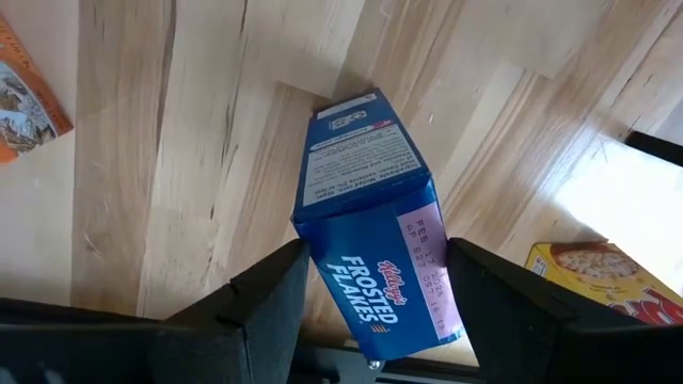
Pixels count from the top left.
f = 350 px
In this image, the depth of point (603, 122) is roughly 0.232 m.
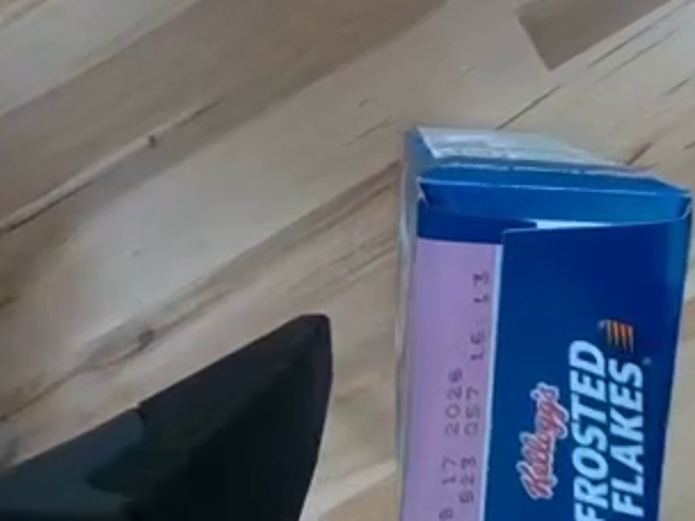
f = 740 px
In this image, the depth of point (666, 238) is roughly 0.087 m.
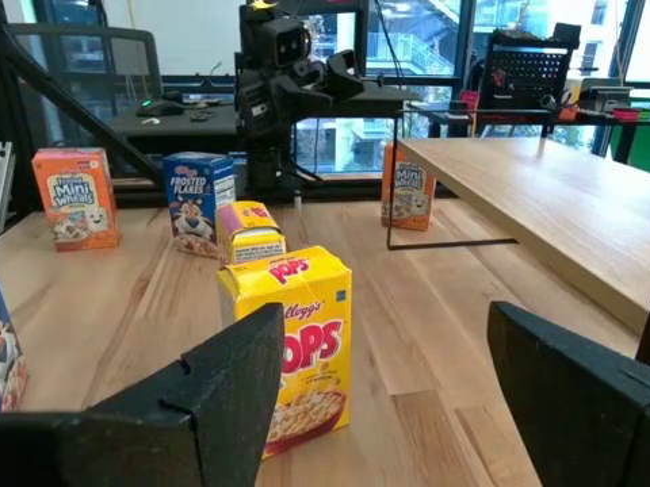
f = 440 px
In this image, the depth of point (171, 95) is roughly 1.377 m.
